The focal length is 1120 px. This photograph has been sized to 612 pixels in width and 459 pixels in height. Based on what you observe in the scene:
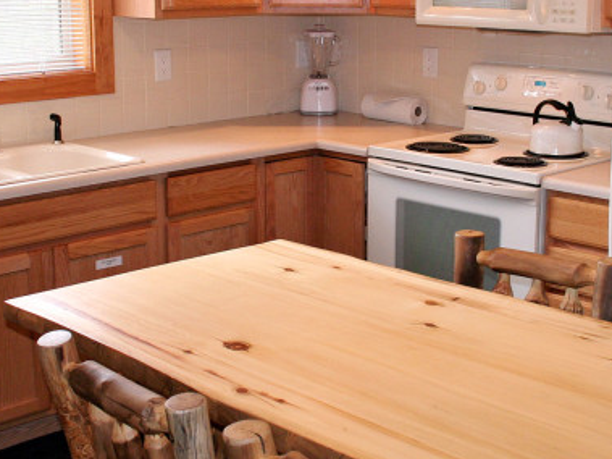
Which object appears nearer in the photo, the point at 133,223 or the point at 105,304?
the point at 105,304

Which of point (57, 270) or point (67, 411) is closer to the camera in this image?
point (67, 411)

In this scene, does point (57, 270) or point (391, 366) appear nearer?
point (391, 366)

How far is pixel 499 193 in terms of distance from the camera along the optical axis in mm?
3683

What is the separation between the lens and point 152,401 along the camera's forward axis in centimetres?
158

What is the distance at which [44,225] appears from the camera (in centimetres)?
360

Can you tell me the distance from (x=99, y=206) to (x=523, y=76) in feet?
5.59

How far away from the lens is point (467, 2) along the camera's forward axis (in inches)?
157

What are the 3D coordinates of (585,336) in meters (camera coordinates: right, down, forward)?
(0.52, 0.20, 2.08)

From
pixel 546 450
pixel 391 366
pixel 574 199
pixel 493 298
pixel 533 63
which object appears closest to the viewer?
pixel 546 450

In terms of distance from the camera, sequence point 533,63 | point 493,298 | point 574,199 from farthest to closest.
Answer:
1. point 533,63
2. point 574,199
3. point 493,298

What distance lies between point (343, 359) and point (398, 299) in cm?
37

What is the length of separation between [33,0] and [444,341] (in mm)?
2675

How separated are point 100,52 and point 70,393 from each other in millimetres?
2703

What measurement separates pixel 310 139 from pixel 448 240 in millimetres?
741

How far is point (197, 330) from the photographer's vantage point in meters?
2.09

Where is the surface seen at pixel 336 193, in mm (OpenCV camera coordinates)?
(119, -141, 4345)

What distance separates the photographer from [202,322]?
214cm

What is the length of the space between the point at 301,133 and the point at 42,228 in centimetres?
127

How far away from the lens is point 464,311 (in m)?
2.22

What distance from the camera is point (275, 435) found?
1.67 meters

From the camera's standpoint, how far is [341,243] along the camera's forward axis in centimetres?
439

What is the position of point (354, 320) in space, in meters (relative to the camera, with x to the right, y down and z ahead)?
(0.09, 0.17, 2.15)
